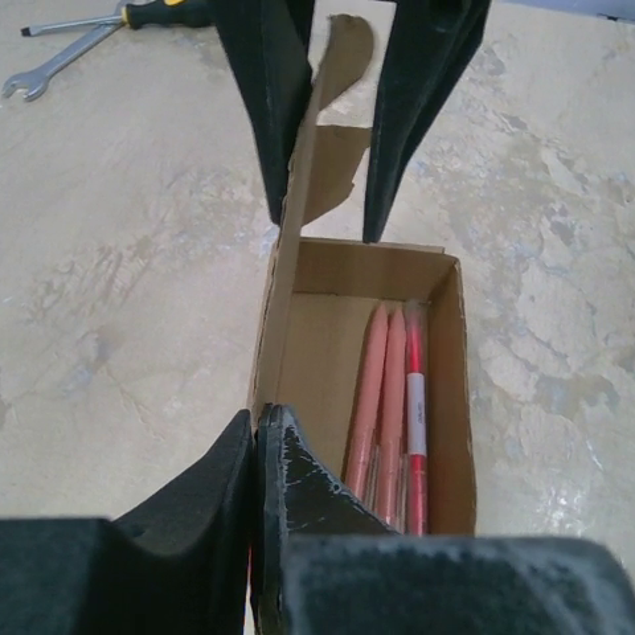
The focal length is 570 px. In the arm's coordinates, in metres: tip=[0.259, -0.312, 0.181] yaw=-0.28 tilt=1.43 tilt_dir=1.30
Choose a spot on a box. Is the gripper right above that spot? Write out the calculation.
Box: at (332, 277)
Going straight down, the gripper lands at: (301, 554)
Error right in the picture ≈ 0.020 m
Error up in the picture ≈ 0.157 m
Picture right, in the arm's axes = (cos(yaw), sin(yaw)) = (cos(-0.28), sin(-0.28)) = (0.961, -0.276)
Picture up, in the arm's axes = (-sin(yaw), cos(yaw)) = (0.276, 0.961)
Move = error right × picture right + error up × picture up = 0.020 × (0.961, -0.276) + 0.157 × (0.276, 0.961) = (0.063, 0.145) m
New position = tip + move = (0.259, -0.312) + (0.063, 0.145) = (0.322, -0.167) m
Distance to move = √(0.063² + 0.145²) = 0.158 m
Lined up (within 0.02 m)? 0.158 ≥ 0.02, so no
